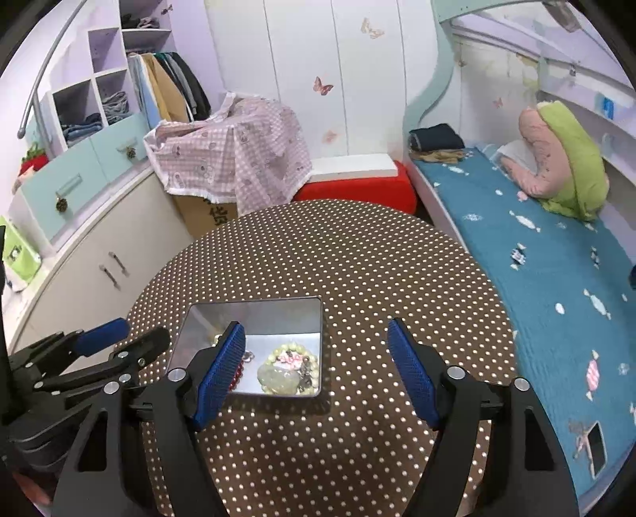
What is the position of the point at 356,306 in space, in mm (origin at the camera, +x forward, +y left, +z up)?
(290, -52, -49)

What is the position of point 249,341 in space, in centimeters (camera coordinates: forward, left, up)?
(27.4, 7.5, -8.9)

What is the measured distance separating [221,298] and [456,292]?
12.65 inches

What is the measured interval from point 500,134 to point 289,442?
2010mm

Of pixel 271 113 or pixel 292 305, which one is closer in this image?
pixel 292 305

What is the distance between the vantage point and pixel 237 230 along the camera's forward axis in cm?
45.5

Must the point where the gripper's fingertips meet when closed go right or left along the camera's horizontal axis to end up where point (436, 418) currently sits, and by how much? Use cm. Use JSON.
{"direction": "right", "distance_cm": 3.8}

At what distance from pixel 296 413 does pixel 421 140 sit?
1.439m

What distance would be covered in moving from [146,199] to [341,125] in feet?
4.005

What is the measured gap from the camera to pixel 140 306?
0.348 m

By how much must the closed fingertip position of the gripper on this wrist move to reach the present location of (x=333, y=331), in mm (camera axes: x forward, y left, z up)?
(141, -21, -38)

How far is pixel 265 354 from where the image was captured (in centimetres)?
25.9

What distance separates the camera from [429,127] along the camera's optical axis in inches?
51.23

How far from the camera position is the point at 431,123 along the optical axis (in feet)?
4.203

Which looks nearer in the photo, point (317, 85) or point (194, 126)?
point (194, 126)

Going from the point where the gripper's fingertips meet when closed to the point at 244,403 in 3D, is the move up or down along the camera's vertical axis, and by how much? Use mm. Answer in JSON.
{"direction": "down", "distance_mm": 83}

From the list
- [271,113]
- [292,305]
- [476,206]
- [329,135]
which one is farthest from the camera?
[329,135]

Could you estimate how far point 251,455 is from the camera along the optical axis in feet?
0.584

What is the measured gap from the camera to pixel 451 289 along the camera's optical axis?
28.1 cm

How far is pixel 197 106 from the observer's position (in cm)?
113.1

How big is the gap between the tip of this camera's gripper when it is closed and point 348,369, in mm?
131

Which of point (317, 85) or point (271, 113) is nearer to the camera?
point (271, 113)

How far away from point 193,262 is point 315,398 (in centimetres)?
34.6

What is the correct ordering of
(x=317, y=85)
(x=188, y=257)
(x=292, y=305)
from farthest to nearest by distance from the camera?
(x=317, y=85) → (x=188, y=257) → (x=292, y=305)

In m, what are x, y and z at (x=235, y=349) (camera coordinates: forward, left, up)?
(0.104, 0.036, -0.038)

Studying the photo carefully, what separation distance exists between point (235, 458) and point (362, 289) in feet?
0.809

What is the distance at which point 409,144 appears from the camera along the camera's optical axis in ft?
4.307
